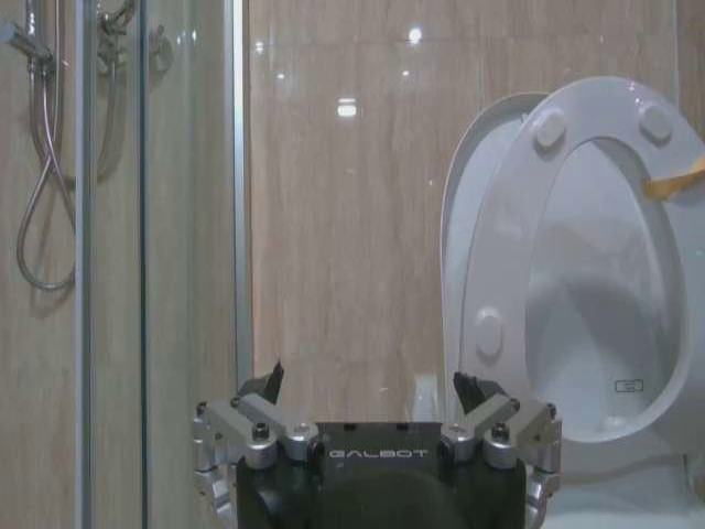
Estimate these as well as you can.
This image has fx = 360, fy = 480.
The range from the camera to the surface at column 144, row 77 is 48.5 cm.
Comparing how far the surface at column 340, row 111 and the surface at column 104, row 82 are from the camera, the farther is the surface at column 340, row 111.
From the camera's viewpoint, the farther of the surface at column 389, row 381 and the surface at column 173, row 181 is the surface at column 389, row 381.
